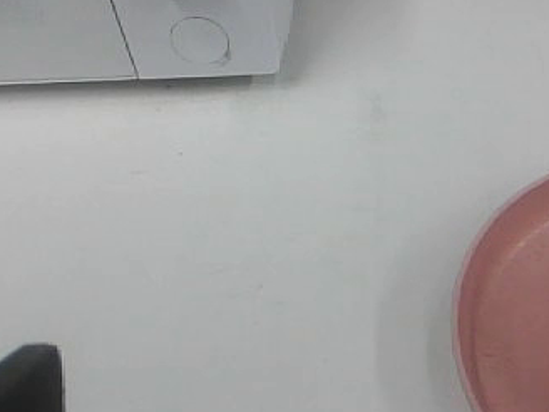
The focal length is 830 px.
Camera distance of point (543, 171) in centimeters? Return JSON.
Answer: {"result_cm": 45}
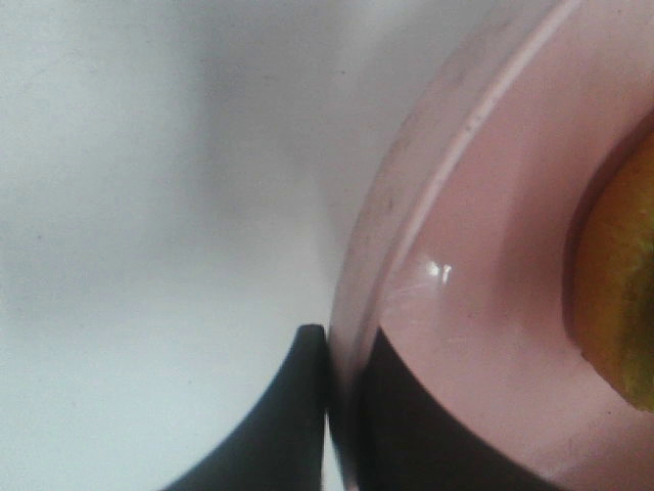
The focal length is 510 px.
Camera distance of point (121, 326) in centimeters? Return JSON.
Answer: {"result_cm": 16}
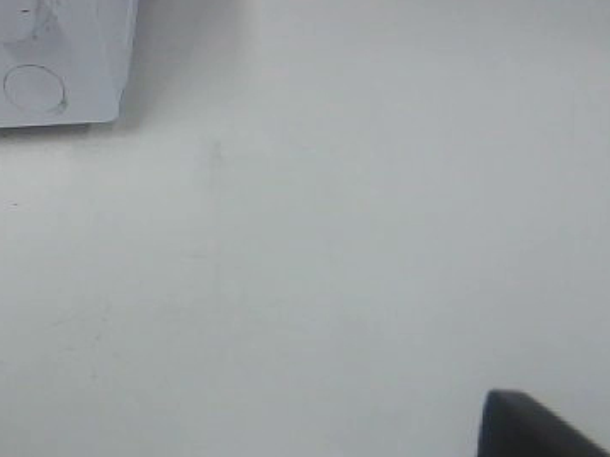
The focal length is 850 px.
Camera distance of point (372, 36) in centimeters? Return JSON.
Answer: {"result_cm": 59}
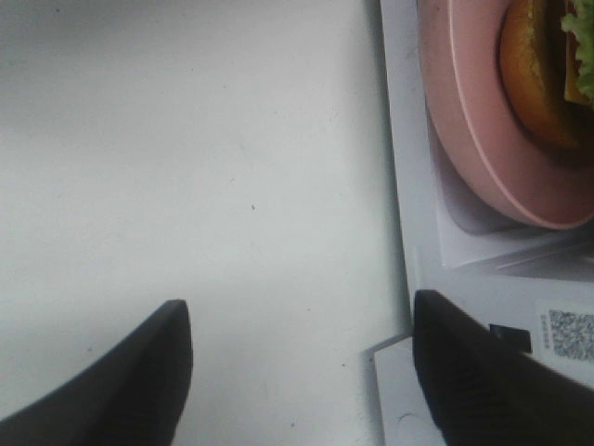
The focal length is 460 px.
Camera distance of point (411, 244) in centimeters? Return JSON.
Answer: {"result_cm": 27}
